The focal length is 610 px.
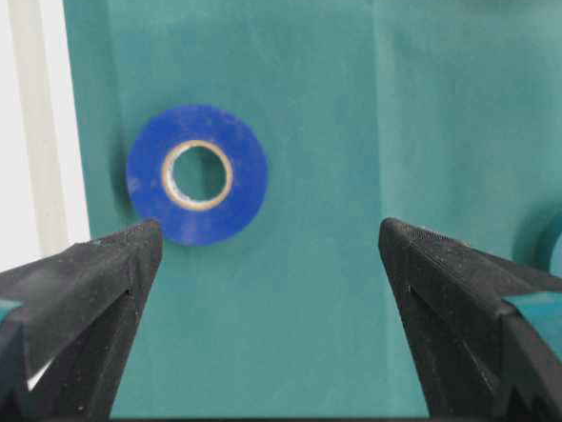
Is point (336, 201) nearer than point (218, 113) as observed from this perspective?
No

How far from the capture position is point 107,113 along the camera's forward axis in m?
0.337

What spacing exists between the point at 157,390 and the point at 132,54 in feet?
0.639

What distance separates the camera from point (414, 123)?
0.343 metres

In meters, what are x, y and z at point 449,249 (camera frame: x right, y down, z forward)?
(0.036, 0.008, 0.132)

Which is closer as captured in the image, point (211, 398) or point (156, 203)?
point (156, 203)

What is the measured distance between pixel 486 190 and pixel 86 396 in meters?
0.278

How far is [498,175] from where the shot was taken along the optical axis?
1.141 ft

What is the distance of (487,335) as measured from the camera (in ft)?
0.329

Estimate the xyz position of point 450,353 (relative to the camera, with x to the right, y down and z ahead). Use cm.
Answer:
(3.6, 3.1, 13.2)

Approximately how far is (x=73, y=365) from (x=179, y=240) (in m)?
0.200

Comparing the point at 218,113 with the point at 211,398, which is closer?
the point at 218,113

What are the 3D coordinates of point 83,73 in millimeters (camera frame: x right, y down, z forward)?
(-110, -76, 334)

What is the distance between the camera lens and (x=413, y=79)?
0.340 metres

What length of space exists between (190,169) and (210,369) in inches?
4.66

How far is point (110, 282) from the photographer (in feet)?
0.414

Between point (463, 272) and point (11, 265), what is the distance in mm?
299

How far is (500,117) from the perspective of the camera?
1.129 ft

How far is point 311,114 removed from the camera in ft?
1.118

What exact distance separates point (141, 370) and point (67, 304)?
0.265 m

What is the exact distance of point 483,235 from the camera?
0.351 metres
